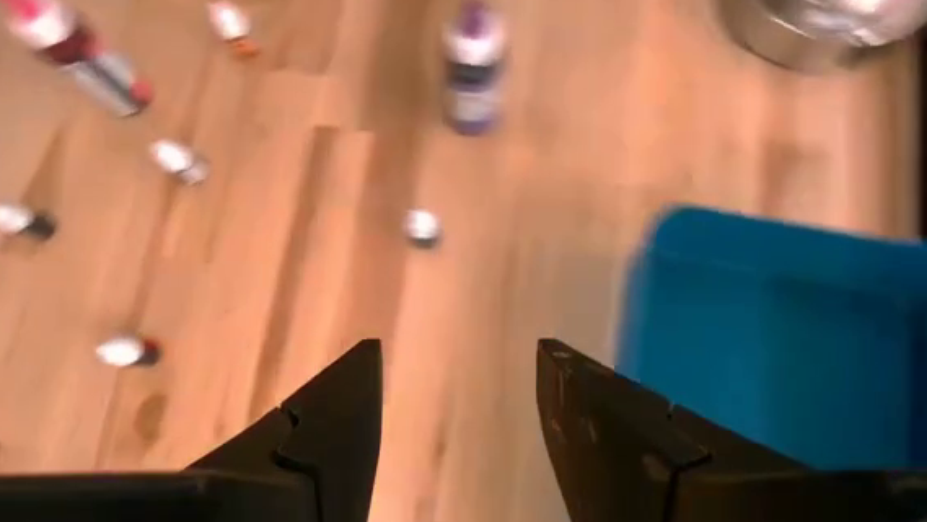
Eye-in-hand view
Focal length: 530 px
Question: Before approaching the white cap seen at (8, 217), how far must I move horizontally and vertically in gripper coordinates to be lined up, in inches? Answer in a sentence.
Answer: You'd move 11.2 inches to the left and 1.4 inches down.

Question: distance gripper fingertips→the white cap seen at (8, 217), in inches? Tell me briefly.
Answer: 14.9 inches from the fingertips.

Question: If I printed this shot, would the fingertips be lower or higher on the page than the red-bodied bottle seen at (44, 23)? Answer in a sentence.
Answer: The fingertips are lower in the shot.

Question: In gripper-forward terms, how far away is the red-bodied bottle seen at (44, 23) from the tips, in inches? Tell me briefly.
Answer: 9.6 inches ahead.

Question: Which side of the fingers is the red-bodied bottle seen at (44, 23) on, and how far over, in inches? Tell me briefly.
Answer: About 9.0 inches to the left.

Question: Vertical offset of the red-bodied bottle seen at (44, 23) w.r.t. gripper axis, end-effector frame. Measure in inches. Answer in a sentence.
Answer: Move 3.3 inches up.

